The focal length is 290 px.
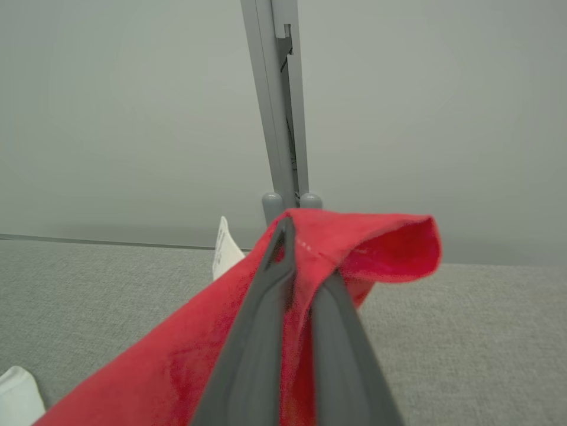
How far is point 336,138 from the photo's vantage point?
0.431 metres

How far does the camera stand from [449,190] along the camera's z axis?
0.447 m

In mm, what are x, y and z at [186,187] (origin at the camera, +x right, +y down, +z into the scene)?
(-182, -49, 555)

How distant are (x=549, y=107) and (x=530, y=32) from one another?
4.02 inches

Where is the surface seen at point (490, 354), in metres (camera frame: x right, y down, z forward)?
(0.130, 0.089, 0.171)

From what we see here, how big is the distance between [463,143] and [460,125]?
0.094ft

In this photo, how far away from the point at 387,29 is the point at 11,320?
0.461 m

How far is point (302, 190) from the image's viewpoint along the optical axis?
0.509 m

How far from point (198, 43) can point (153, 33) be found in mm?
62

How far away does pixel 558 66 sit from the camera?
306 millimetres

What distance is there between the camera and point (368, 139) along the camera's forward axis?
1.384 feet

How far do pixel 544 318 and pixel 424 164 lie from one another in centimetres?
28.5

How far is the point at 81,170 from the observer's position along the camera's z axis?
0.585 meters

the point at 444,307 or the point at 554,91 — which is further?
the point at 554,91

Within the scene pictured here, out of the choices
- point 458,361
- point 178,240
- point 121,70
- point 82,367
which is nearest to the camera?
point 458,361

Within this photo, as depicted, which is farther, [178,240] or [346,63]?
[178,240]

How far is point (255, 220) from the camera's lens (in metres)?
0.578

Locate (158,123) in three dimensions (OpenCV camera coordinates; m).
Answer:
(-0.201, -0.145, 0.476)

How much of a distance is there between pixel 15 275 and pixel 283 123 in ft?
1.183

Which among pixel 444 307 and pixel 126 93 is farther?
pixel 126 93

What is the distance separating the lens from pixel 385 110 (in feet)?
1.274

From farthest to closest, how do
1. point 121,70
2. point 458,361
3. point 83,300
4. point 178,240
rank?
point 178,240, point 121,70, point 83,300, point 458,361

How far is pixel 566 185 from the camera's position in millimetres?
395
